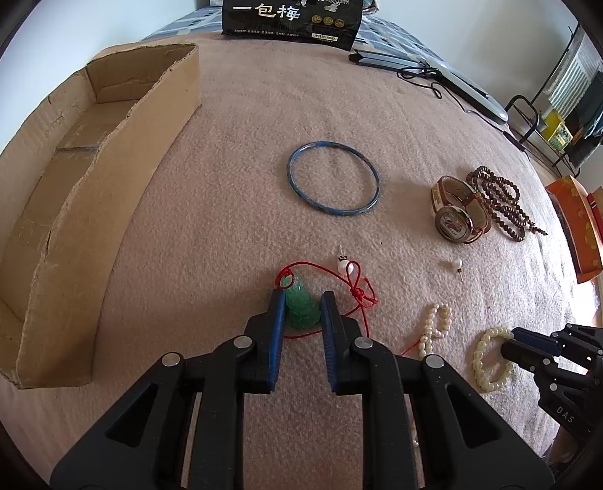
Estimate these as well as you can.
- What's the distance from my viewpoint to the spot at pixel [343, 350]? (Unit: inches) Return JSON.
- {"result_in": 3.0}
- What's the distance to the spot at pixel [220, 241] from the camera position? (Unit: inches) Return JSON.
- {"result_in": 5.1}
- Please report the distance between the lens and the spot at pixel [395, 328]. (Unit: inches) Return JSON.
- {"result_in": 4.9}
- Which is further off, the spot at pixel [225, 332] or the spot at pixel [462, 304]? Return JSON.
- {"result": "spot at pixel [462, 304]"}
